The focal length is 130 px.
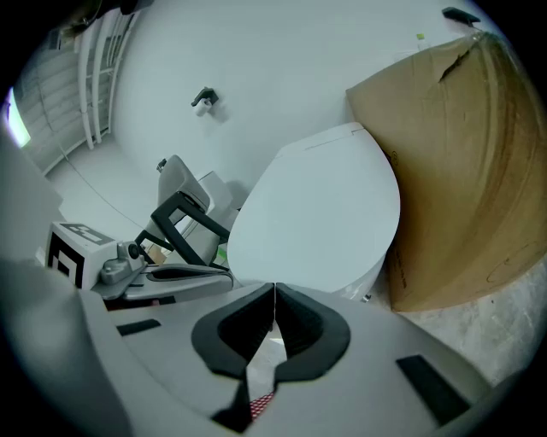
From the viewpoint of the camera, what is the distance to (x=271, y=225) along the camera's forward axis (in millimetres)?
241

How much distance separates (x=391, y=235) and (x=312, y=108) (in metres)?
0.821

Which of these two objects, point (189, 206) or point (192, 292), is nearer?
point (192, 292)

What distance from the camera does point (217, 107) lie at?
27.81 inches

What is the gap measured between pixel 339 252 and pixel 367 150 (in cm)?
27.5

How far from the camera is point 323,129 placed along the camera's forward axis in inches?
25.92

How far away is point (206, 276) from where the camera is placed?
0.120m

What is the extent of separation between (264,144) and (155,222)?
844 millimetres

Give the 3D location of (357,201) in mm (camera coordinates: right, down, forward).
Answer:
(127, -28, 174)

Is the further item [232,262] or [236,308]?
[232,262]

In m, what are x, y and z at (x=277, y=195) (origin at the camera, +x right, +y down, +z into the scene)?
(0.008, -0.058, 0.310)

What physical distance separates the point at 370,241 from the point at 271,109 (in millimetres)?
898

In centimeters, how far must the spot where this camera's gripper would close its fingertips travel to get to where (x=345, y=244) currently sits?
10.5

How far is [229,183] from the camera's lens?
124.3 centimetres

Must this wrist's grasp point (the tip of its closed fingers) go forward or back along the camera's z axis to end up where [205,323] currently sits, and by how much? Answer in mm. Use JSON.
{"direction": "back", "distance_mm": 61}

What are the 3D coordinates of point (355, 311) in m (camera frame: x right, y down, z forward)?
(0.049, 0.055, 0.060)

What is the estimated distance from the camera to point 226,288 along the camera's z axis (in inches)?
4.90

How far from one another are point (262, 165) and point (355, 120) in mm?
713

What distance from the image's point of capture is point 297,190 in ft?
0.920

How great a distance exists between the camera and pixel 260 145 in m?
0.865

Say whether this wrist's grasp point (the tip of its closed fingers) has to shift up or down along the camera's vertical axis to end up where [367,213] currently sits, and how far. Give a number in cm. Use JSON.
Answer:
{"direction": "up", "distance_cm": 6.1}

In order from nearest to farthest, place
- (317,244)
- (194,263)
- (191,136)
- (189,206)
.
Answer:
(317,244)
(194,263)
(189,206)
(191,136)

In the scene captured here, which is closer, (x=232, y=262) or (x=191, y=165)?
(x=232, y=262)

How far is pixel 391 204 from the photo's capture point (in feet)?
0.448

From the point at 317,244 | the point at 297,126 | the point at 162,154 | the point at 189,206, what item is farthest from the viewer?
the point at 162,154

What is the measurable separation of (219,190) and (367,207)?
1.070 meters

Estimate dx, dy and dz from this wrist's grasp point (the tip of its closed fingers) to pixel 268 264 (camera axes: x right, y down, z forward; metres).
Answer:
(-0.001, 0.012, 0.075)
